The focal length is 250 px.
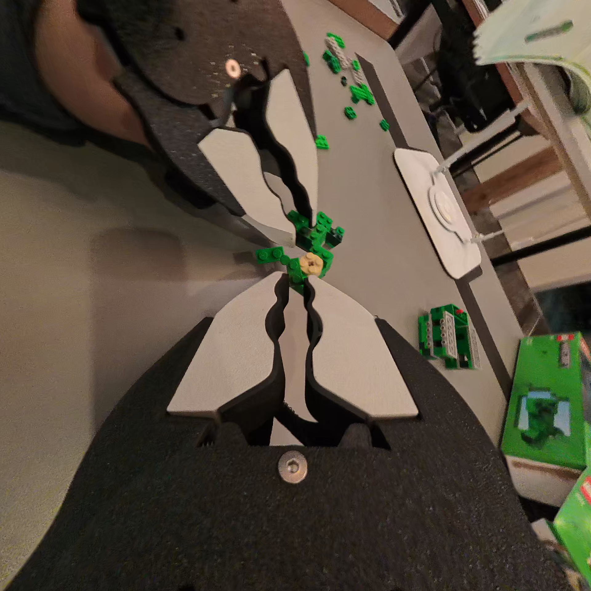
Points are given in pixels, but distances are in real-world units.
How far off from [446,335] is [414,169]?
292 mm

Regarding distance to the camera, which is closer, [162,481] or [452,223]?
[162,481]

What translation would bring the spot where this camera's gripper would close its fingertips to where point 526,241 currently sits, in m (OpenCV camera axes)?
(2.668, -0.611, 2.721)

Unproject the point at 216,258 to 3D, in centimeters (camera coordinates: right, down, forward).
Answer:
(-5.7, -2.7, 18.0)

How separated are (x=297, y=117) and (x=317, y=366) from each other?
14.2cm

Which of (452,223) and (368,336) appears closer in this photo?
(368,336)

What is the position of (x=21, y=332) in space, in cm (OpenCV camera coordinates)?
(-12.7, 1.7, 11.5)

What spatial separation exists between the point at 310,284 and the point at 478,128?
2689mm

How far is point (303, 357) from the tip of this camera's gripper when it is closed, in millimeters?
79

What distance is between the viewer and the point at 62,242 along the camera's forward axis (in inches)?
5.25

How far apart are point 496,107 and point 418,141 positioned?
4.267 feet

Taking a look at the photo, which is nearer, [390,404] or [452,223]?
[390,404]

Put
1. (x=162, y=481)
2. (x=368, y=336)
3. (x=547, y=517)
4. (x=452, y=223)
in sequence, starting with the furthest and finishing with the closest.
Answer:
(x=452, y=223), (x=547, y=517), (x=368, y=336), (x=162, y=481)

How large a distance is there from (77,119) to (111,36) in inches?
2.51

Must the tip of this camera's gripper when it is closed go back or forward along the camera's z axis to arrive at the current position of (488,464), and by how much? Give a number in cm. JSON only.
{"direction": "back", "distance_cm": 8.9}

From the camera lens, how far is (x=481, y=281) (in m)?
0.45

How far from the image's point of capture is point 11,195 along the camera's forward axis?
12.7 centimetres

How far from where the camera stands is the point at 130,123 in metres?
0.12

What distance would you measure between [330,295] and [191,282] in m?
0.10

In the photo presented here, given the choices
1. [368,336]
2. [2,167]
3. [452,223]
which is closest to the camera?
[368,336]

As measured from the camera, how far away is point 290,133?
144 millimetres

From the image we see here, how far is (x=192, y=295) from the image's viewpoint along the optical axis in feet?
0.53

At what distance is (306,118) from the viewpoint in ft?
0.48

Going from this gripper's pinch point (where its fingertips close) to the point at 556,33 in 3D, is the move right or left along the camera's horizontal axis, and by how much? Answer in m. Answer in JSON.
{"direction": "right", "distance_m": 0.259}

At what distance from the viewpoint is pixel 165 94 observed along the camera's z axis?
9.9 cm

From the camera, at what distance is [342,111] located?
340 millimetres

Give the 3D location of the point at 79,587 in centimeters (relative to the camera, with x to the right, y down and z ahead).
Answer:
(-3.1, 4.2, 3.6)
